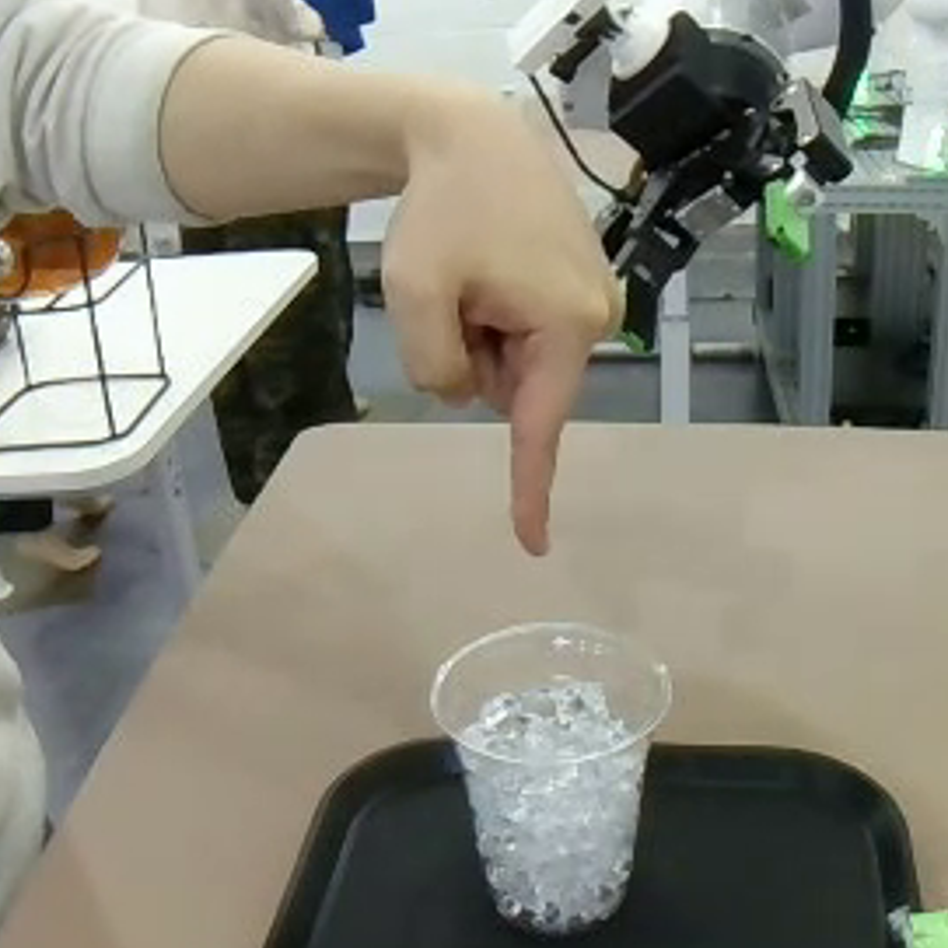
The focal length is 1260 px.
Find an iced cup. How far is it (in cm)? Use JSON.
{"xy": [547, 708], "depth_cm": 50.2}
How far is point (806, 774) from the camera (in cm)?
58.3
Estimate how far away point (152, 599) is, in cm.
240.1
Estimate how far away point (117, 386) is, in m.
1.035
